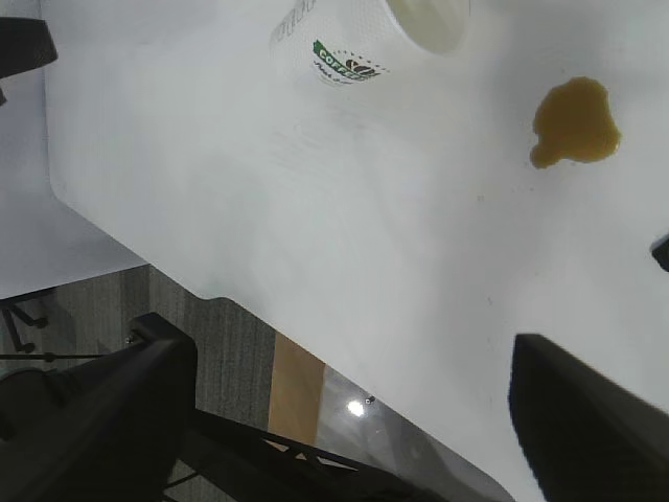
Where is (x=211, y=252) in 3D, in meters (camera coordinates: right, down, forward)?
(-0.121, 0.013, 0.514)

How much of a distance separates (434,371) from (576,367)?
290 millimetres

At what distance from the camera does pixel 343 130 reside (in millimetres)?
397

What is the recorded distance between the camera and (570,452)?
96mm

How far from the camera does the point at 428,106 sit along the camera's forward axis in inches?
13.86

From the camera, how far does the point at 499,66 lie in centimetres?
32.0

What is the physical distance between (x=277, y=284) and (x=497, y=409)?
0.20 m

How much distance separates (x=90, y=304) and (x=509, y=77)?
249.3 centimetres

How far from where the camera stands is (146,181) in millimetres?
562

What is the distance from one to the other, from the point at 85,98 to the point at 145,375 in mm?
597

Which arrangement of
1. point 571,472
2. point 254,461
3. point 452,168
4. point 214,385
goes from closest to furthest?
point 571,472, point 452,168, point 254,461, point 214,385

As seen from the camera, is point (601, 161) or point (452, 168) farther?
point (452, 168)

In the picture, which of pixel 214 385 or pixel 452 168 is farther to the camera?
pixel 214 385

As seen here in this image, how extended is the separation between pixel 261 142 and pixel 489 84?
20.0 centimetres

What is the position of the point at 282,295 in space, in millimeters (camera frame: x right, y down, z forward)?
(-48, 49, 464)

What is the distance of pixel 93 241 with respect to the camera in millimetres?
771

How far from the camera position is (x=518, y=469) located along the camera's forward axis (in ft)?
1.16

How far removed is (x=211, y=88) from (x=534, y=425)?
43.5 cm

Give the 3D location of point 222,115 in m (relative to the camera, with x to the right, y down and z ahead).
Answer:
(-0.103, -0.110, 0.476)

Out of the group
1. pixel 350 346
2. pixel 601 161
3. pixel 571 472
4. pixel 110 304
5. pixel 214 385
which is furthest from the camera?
pixel 110 304

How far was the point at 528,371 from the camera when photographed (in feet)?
0.37

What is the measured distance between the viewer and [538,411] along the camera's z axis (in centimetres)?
10.8

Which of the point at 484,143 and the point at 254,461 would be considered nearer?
the point at 484,143
